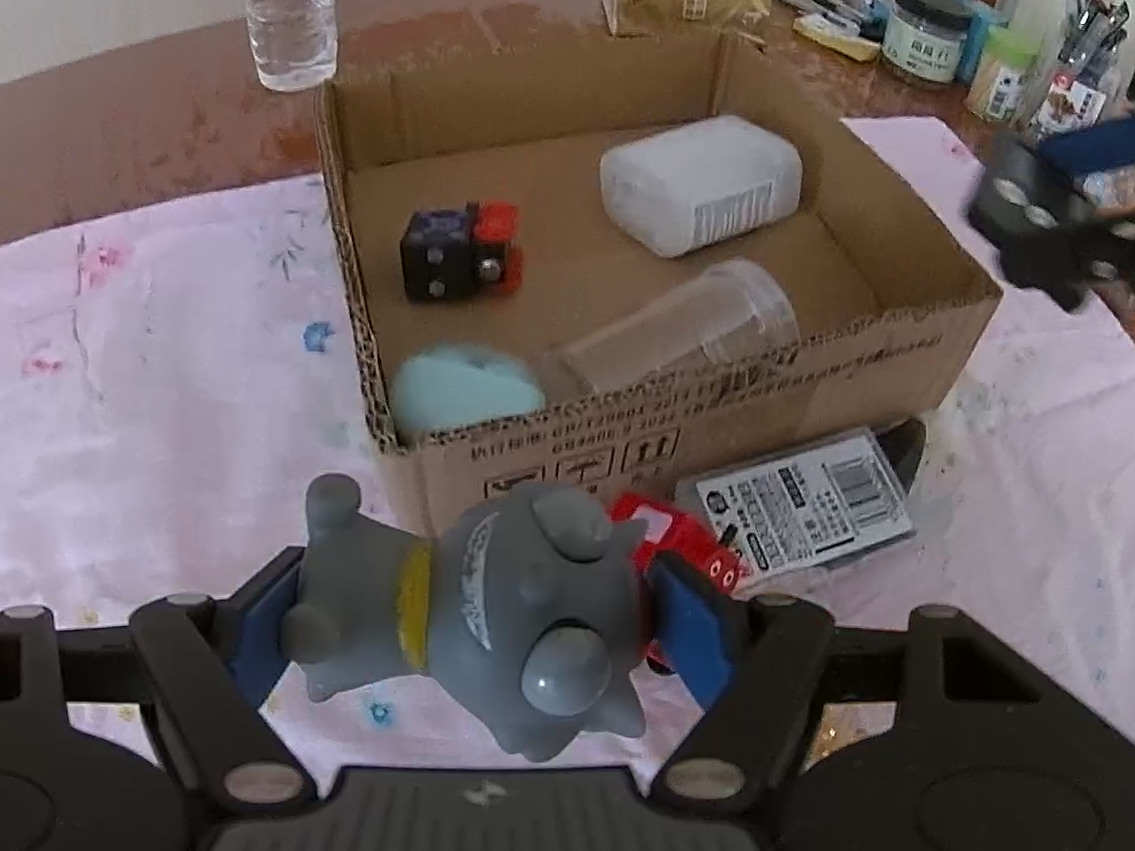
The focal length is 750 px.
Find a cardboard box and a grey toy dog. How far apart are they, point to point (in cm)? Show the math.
Cardboard box: at (512, 134), depth ≈ 42.4 cm
Grey toy dog: at (523, 614), depth ≈ 12.2 cm
Offset in the image plane ≈ 18.6 cm
Depth offset = 42.4 - 12.2 = 30.2 cm
Total distance = √(offset in the image plane² + depth offset²) = √(18.6² + 30.2²) = 35.5 cm
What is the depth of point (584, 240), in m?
0.365
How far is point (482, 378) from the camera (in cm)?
27.9
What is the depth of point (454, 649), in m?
0.124
